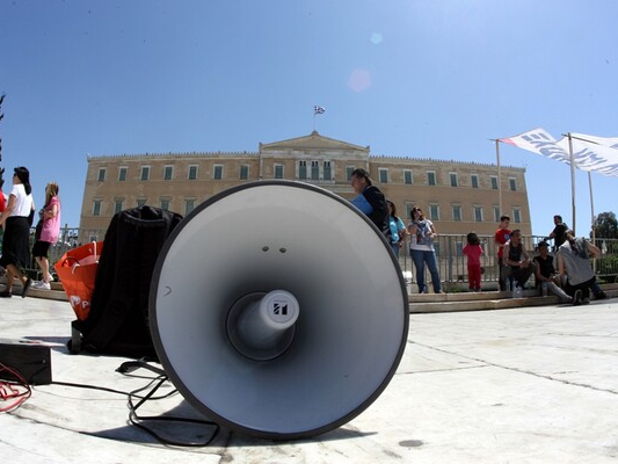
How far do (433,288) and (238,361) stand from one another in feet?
22.5

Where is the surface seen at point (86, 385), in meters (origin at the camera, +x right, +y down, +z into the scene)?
(-1.00, 0.69, 1.82)

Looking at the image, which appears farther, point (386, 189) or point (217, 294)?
point (386, 189)

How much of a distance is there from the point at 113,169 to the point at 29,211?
4681cm

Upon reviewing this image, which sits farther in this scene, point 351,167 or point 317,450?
point 351,167

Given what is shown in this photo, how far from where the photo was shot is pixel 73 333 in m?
2.51

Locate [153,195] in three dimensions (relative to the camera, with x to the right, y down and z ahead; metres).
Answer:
(-17.90, -4.21, 46.86)

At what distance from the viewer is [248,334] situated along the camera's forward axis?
5.24ft

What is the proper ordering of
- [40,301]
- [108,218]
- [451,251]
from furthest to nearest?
[108,218] > [451,251] > [40,301]

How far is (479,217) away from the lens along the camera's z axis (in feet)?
162

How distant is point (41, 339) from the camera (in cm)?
288

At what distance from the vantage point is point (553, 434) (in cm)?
135

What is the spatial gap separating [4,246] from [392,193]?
149ft

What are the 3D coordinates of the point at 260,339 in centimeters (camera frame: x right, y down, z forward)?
(-19, 42, 160)

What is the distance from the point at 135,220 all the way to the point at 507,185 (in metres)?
54.8

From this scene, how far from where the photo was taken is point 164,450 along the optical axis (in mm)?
1200

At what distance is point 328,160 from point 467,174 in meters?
17.0

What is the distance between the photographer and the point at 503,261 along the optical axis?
323 inches

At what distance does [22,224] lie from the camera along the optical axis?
5.31 metres

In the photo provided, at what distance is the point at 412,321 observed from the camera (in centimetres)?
537

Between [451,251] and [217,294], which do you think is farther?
[451,251]

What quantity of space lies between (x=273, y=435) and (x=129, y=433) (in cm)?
50

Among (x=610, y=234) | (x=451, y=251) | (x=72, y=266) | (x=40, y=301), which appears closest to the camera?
(x=72, y=266)
